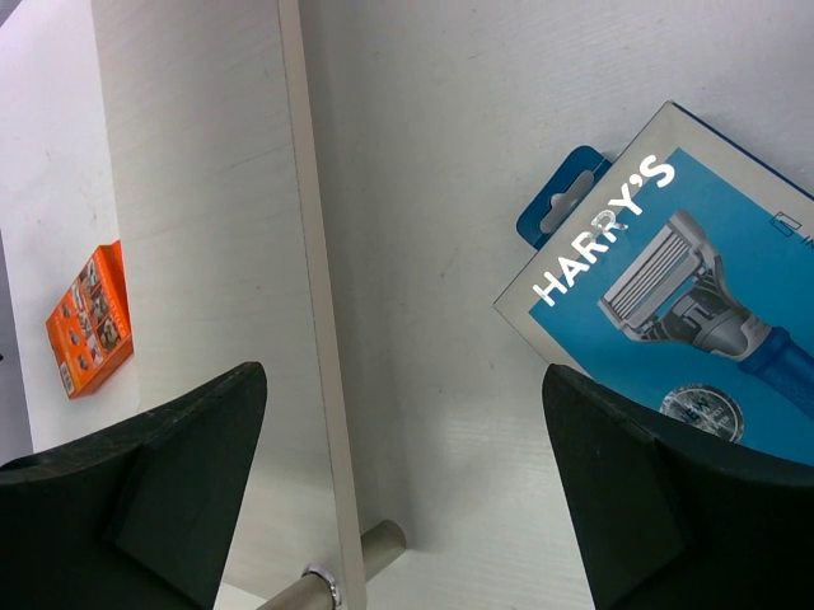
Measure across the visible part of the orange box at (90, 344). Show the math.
Actual size ≈ 13.3 cm
Edges: (81, 270), (96, 389)
Apparent size = √((96 - 81)² + (389 - 270)²) = 120 px
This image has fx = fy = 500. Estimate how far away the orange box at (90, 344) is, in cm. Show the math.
Depth = focal length × actual size / apparent size = 500 × 13.3 / 120 = 55.4 cm
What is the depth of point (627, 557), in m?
0.091
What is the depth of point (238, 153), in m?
0.289
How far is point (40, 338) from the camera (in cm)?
65.8
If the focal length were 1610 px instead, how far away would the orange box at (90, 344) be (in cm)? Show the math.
Depth = focal length × actual size / apparent size = 1610 × 13.3 / 120 = 178.4 cm
